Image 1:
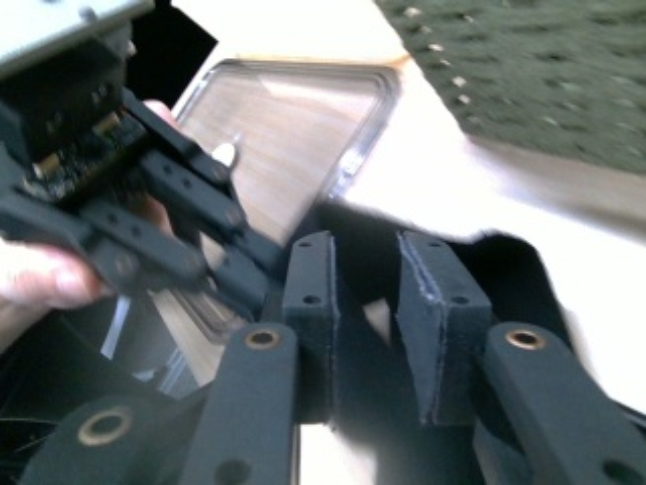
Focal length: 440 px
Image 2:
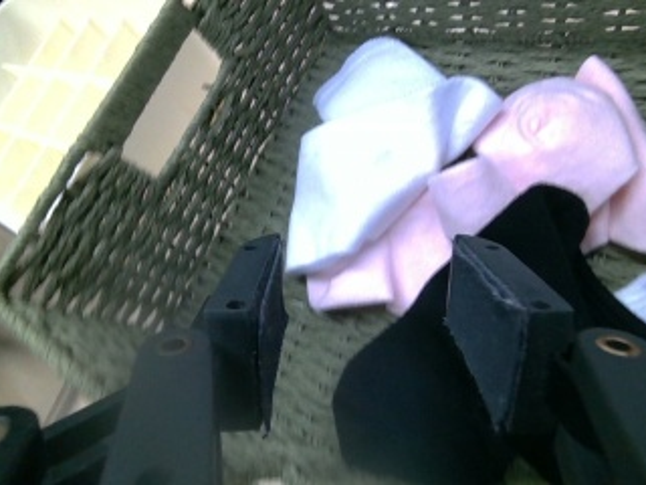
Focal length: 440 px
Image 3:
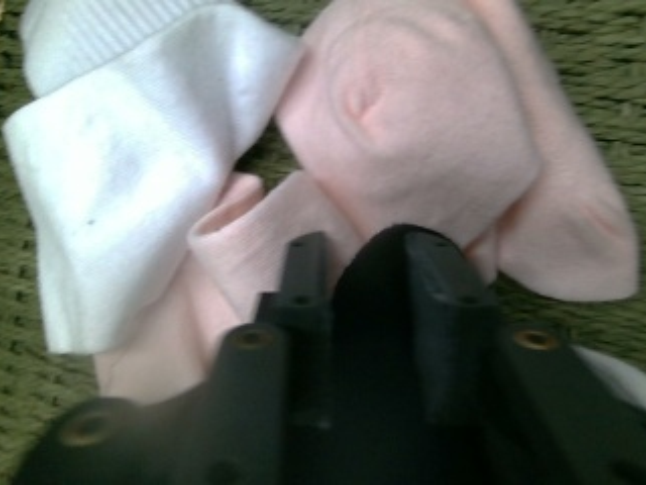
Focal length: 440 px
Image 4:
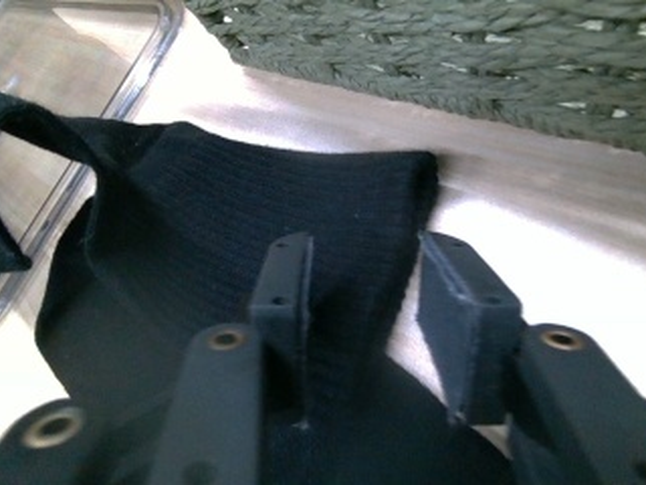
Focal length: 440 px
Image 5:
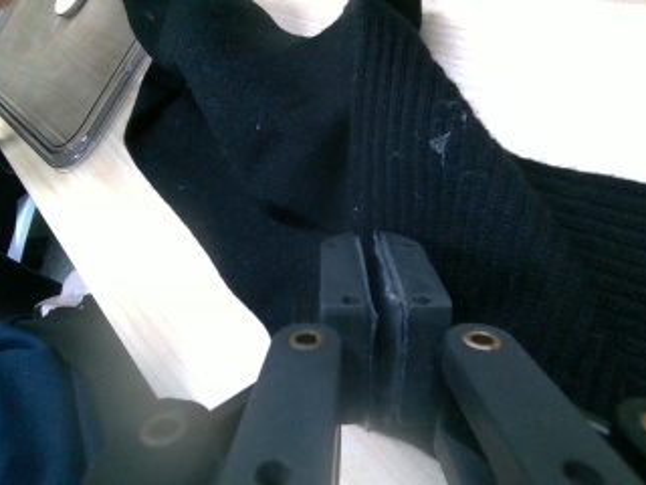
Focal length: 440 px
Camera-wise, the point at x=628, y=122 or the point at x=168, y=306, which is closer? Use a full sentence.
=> Of the point at x=168, y=306 and the point at x=628, y=122, the one nearer the lens is the point at x=628, y=122.
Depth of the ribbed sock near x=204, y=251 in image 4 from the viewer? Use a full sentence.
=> The ribbed sock near x=204, y=251 in image 4 sits 148 mm from the camera.
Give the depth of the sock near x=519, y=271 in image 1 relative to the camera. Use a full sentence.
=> The distance from the camera to the sock near x=519, y=271 in image 1 comes out to 169 mm.
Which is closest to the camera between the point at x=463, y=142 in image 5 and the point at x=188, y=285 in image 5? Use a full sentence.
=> Of the point at x=463, y=142 in image 5 and the point at x=188, y=285 in image 5, nearest the camera position is the point at x=463, y=142 in image 5.
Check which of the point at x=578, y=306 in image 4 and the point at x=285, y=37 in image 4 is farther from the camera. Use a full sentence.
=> Out of the point at x=578, y=306 in image 4 and the point at x=285, y=37 in image 4, the one further from the camera is the point at x=285, y=37 in image 4.
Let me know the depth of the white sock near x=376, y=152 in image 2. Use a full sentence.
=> The white sock near x=376, y=152 in image 2 sits 228 mm from the camera.
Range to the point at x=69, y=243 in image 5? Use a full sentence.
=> Along the camera's viewing axis, the point at x=69, y=243 in image 5 is 220 mm out.
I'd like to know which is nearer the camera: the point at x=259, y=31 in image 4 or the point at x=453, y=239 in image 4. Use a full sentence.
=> Looking at the point at x=259, y=31 in image 4 and the point at x=453, y=239 in image 4, what sits nearer the lens is the point at x=453, y=239 in image 4.
